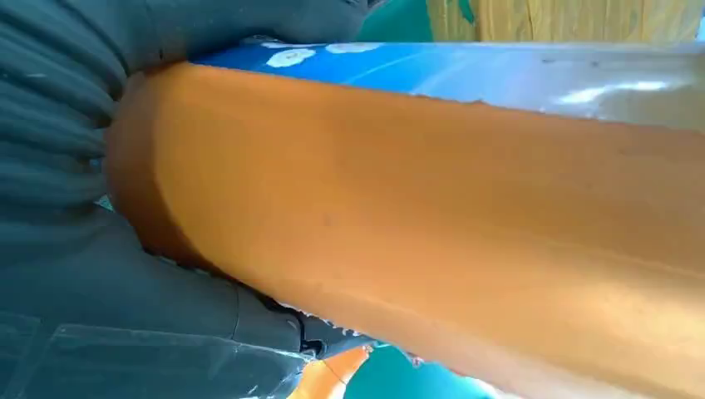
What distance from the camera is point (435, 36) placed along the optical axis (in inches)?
7.86

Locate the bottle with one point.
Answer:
(432, 208)
